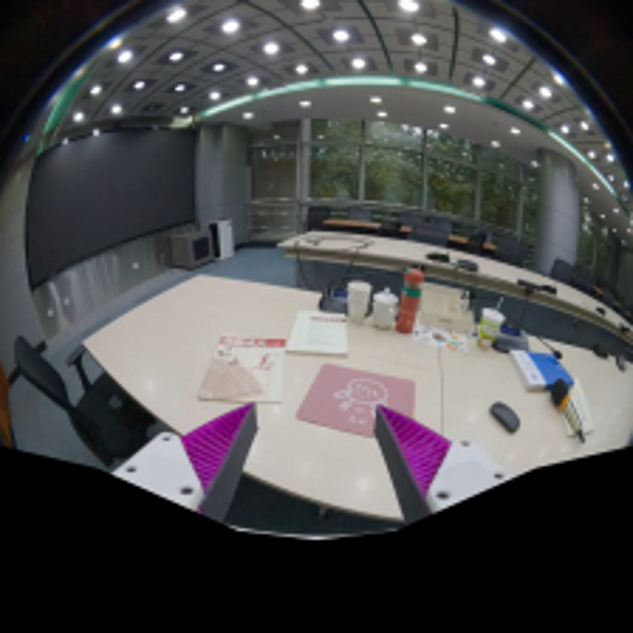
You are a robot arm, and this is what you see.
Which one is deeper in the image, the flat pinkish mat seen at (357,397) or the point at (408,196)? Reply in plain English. The point at (408,196) is the farther one.
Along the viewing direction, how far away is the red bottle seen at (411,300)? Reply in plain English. Looks like 79cm.
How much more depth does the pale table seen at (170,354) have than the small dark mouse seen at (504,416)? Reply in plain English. 25cm, approximately.
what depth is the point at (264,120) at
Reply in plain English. 380cm or so.
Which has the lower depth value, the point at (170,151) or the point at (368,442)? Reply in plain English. Should be the point at (368,442).
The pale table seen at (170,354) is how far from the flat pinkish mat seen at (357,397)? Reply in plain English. Just about 59cm.
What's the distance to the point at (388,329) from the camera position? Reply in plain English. Depth: 86cm.
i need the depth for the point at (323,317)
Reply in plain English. I'd say 91cm.
